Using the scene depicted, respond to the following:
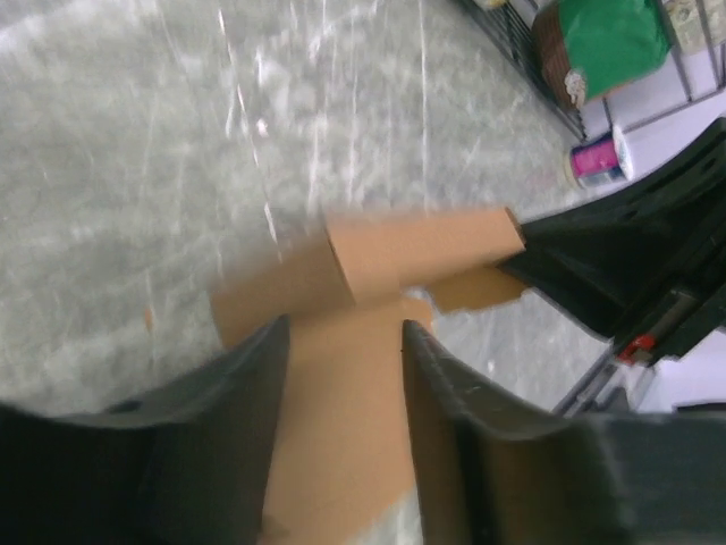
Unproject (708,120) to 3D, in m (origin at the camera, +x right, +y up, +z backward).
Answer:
(0.463, 0.206, -0.587)

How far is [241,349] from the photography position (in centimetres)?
11.0

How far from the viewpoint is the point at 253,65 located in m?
0.235

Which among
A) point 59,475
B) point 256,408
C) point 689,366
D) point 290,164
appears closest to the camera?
point 59,475

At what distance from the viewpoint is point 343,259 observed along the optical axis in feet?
0.498

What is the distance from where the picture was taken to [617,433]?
1.27 inches

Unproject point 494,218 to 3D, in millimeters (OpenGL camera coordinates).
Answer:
(64, 27, -214)

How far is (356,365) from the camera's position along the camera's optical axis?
24.1cm

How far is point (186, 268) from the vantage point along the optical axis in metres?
0.189

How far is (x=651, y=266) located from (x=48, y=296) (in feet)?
0.801

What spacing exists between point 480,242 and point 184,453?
0.162m

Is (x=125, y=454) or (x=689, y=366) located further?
(x=689, y=366)

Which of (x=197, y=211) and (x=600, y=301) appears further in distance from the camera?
(x=600, y=301)

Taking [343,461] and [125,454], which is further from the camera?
[343,461]

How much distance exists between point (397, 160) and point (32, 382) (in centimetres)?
24.3

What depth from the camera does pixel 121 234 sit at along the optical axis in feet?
0.566

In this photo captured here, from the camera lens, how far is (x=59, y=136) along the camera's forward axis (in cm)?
16.3

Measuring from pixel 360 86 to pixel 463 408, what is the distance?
0.877ft

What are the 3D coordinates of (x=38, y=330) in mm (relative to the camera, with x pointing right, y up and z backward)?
(-109, -19, -148)

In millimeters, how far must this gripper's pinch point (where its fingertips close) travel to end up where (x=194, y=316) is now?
75

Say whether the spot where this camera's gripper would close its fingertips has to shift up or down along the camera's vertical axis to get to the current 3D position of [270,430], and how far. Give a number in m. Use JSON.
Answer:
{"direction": "down", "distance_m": 0.026}

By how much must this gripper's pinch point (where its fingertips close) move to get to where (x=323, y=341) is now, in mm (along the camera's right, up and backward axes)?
(-13, -16, -79)

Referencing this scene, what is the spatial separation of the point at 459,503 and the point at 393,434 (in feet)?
0.634

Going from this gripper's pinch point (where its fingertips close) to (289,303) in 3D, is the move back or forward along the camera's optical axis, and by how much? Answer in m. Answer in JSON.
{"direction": "forward", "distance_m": 0.021}

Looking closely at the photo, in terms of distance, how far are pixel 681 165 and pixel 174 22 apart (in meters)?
0.235

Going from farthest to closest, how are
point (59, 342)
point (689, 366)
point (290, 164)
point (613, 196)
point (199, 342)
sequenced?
point (689, 366) → point (290, 164) → point (613, 196) → point (199, 342) → point (59, 342)

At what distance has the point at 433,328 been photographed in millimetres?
301
